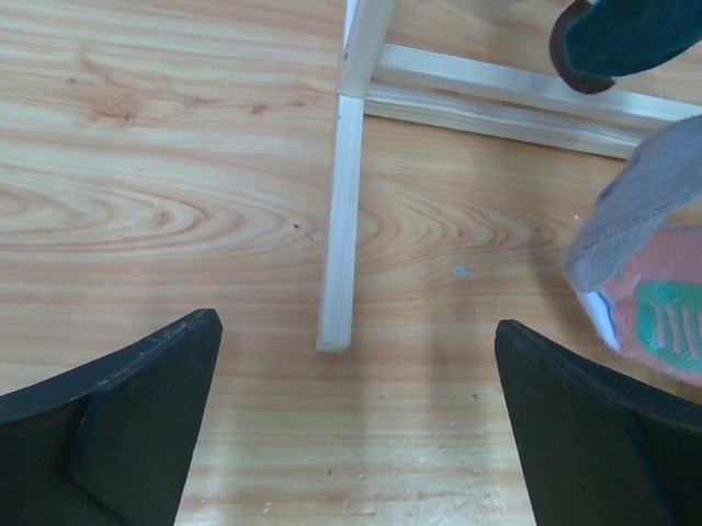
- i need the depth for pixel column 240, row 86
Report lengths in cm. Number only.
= 25.4
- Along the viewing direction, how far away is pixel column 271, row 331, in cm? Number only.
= 21.4
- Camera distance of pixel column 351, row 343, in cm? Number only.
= 22.0
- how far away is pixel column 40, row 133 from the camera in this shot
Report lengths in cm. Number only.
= 22.4
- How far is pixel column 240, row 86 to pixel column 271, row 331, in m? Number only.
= 0.134
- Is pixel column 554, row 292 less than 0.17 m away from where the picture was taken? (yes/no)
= No.
